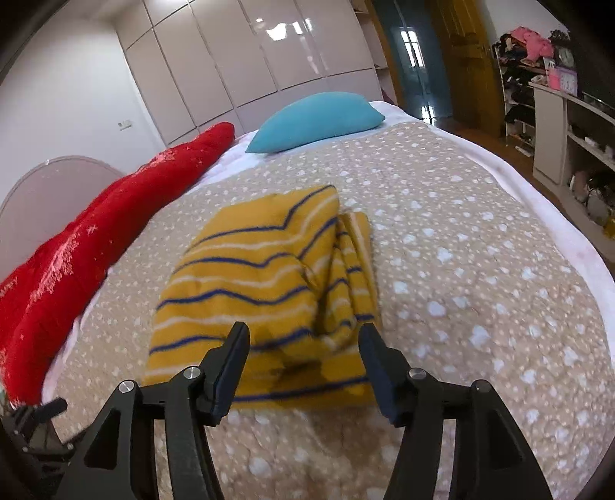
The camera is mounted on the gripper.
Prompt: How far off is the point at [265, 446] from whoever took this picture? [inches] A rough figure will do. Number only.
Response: 6

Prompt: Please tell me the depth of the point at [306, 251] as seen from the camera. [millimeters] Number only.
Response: 200

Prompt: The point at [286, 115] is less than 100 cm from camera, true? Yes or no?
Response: Yes.

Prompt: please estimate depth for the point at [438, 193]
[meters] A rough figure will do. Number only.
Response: 0.29

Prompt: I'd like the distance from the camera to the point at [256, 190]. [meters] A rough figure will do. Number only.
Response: 0.50

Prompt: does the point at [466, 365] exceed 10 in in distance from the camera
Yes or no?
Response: No.

